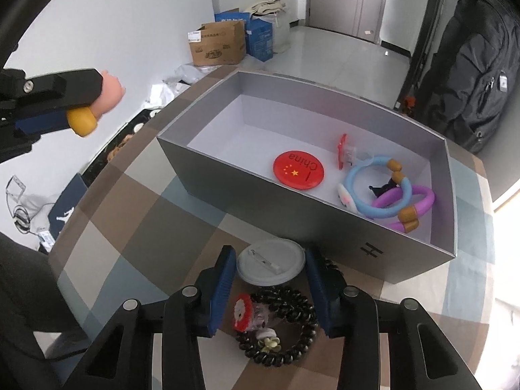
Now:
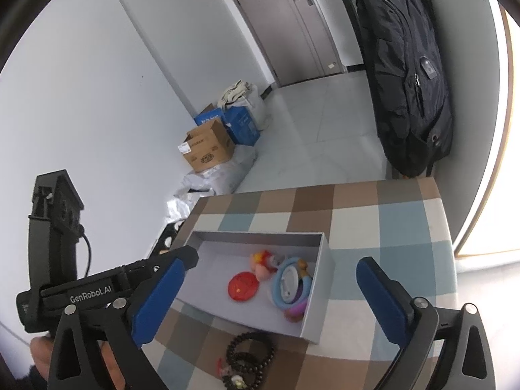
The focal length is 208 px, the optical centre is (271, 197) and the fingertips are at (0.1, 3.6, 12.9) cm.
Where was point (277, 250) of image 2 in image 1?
[360, 141]
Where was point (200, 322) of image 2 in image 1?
[198, 217]
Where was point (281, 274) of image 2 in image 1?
[359, 172]
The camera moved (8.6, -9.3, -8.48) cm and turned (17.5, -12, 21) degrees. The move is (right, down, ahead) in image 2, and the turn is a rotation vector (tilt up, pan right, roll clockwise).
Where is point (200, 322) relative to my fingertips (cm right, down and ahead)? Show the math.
In image 1: (198, 217)
Lens distortion: too large to triangulate
Estimated depth ≈ 23.0 cm
Right of the camera ≈ -9.6 cm
Down from the camera ≈ 16.6 cm
From the fingertips = (right, down, depth) − fingertips = (-9.6, 16.6, 23.0) − (0.1, 3.6, 12.9) = (-9.7, 13.0, 10.1) cm
Between the fingers? no
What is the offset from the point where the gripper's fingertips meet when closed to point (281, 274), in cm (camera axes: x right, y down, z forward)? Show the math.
In image 1: (359, 172)
Lens distortion: small
Corrected for the turn = (359, 172) rotated by (-17.5, 12, -21) degrees = (409, 194)
Parallax in x = 409 − 281 = 128 px
Pixels from centre = 409 − 271 = 138 px
Depth = (focal length × move right − pixels from centre × move ahead) ÷ parallax = (208 × 8.6 − 138 × (-8.48)) ÷ 128 = (1788.8 − (-1170.24)) ÷ 128 = 2959.04 ÷ 128 = 23.1 cm
Right of the camera ≈ 1.1 cm
Down from the camera ≈ 9.0 cm
From the fingertips = (right, down, depth) − fingertips = (1.1, 9.0, 23.1) − (0.1, 3.6, 12.9) = (1.0, 5.4, 10.2) cm
Between the fingers? no
